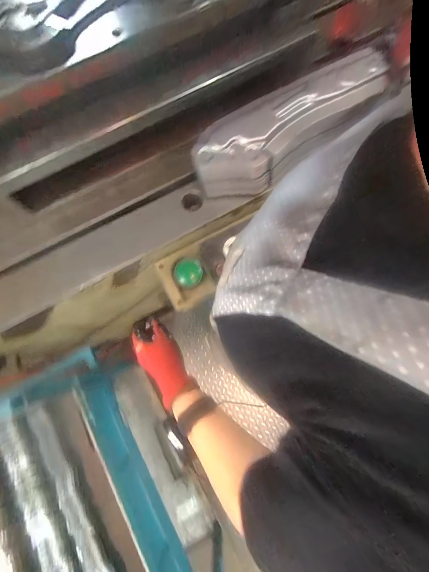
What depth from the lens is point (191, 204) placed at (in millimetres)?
618

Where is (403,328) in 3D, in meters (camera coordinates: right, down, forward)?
(0.088, 0.020, 0.118)

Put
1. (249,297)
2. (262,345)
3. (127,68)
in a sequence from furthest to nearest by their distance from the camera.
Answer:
(127,68), (262,345), (249,297)

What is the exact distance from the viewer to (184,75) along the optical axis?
0.543 metres

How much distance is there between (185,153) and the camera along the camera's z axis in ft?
2.125

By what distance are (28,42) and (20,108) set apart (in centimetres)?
10.9

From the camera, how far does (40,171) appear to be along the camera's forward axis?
0.498 meters

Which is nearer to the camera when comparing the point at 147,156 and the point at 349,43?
the point at 147,156

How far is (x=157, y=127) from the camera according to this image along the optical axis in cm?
55.2

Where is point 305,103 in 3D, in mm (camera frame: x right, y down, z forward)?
(192, -385, 538)

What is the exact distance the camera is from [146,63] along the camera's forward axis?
0.489 metres

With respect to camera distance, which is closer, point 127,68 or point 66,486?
point 127,68

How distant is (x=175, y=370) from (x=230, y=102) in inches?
25.22

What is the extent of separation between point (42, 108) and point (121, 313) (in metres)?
0.592

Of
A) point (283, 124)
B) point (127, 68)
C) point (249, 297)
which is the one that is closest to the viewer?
point (249, 297)

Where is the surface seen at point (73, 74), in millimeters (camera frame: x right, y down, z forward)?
(-253, -378, 455)

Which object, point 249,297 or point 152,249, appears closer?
point 249,297

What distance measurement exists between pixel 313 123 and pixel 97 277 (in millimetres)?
590

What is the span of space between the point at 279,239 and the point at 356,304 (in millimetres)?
95

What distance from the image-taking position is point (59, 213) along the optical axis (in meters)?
0.618

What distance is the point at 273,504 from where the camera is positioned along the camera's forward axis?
7.41 inches

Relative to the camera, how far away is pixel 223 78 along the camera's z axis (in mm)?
535

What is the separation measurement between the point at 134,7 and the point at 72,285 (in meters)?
0.551
